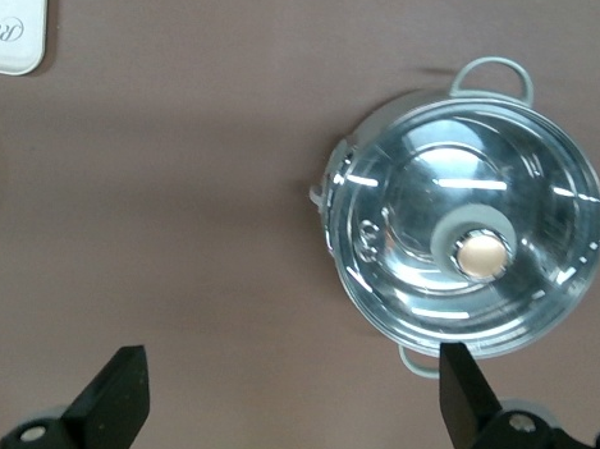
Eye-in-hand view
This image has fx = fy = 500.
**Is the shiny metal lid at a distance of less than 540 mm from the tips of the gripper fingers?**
Yes

